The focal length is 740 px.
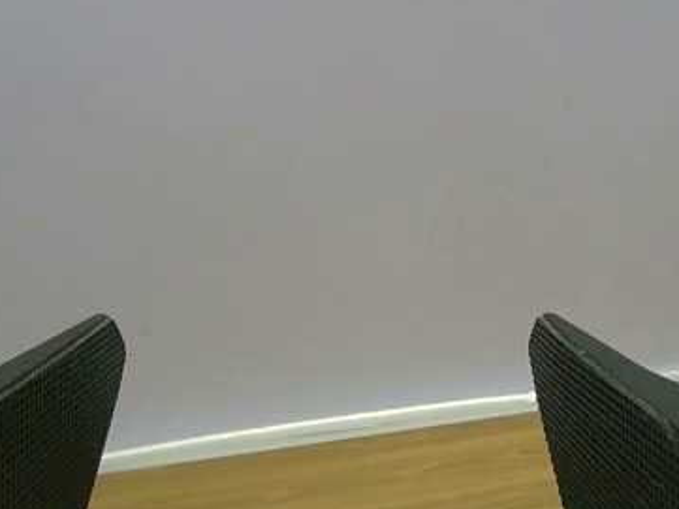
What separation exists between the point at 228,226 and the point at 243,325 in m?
0.107

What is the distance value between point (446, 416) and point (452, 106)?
330 mm

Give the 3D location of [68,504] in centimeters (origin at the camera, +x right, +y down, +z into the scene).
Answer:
(-4.5, 4.2, 12.4)

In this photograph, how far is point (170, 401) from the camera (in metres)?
0.764

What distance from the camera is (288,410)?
79.1 cm

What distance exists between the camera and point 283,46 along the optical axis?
2.149 ft

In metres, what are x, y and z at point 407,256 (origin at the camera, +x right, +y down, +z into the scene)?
(0.069, 0.002, 0.748)

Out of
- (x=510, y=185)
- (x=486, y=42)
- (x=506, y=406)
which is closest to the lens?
(x=486, y=42)

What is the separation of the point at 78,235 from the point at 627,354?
0.607 metres

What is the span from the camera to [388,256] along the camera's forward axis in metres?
0.745

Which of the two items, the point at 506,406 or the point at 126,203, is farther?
the point at 506,406

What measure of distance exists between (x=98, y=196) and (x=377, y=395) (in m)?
0.356

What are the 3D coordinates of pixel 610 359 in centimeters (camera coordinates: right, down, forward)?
(4.2, 1.6, 11.5)

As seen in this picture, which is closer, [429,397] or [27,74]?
[27,74]

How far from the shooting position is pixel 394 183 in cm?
71.8

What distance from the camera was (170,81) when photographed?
65.1cm

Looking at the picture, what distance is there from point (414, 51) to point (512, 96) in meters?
0.108

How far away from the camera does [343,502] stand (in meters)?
0.671

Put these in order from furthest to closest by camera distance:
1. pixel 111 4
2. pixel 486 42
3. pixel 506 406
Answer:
pixel 506 406, pixel 486 42, pixel 111 4

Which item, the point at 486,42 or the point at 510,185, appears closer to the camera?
the point at 486,42

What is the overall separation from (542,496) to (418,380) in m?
0.191

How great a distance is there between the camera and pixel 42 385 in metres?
0.114

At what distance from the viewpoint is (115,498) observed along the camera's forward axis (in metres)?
0.693
